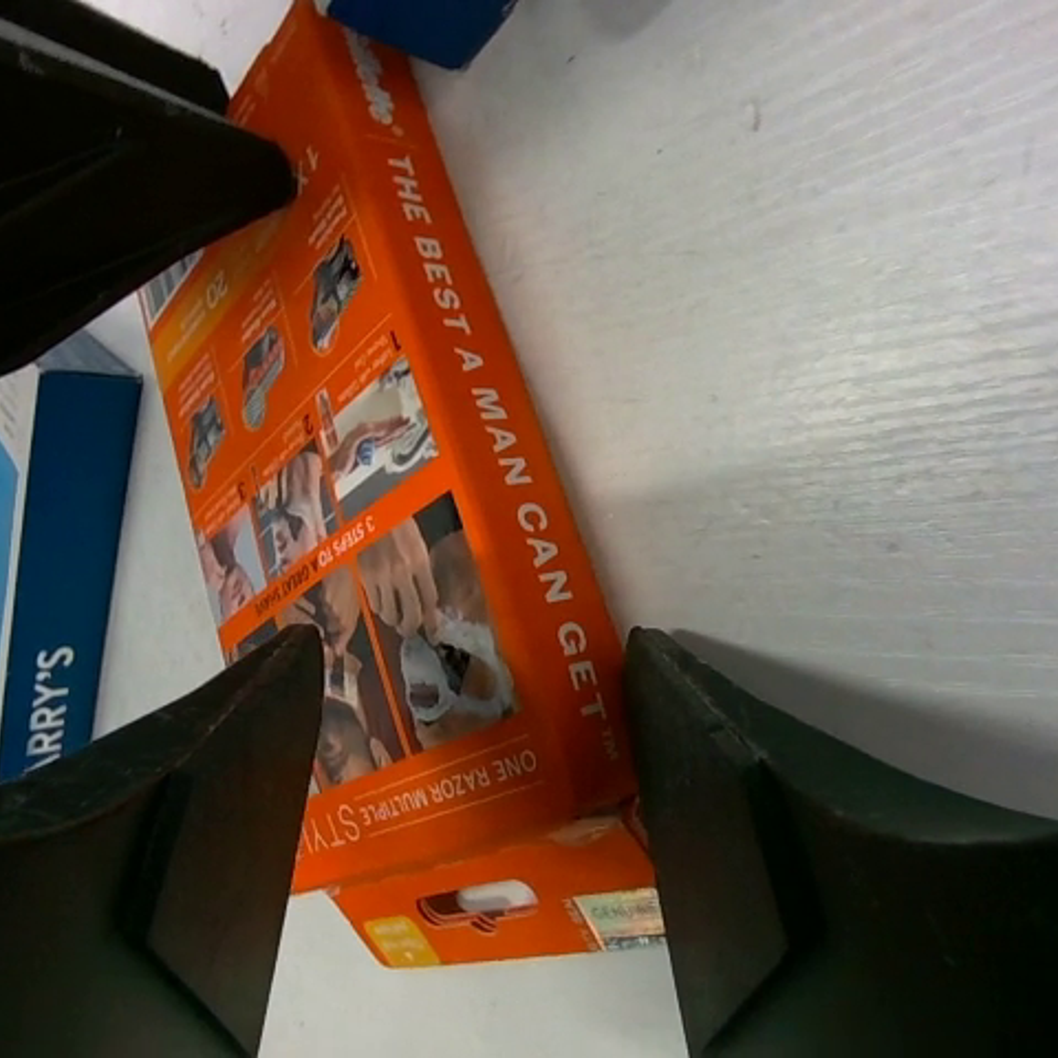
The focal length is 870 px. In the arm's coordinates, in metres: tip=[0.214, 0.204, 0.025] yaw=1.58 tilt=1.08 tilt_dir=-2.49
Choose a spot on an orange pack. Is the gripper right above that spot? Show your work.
Orange pack: at (375, 497)
Spot straight below the gripper: (459, 635)
Gap right in the image: about -0.024 m
Gap up in the image: about 0.022 m
Image right, in the arm's axes = (cos(yaw), sin(yaw)) = (cos(1.58), sin(1.58)) = (-0.009, 1.000)
Image up, in the arm's axes = (-sin(yaw), cos(yaw)) = (-1.000, -0.009)
Move = gap right * image right + gap up * image up = -0.024 * (-0.009, 1.000) + 0.022 * (-1.000, -0.009) = (-0.022, -0.024) m
Goal = tip + move = (0.214, 0.204) + (-0.022, -0.024) = (0.192, 0.180) m
Distance to move = sqrt((-0.022)^2 + (-0.024)^2) = 0.033 m
Lined up (within 0.02 m)? 0.033 >= 0.02, so no
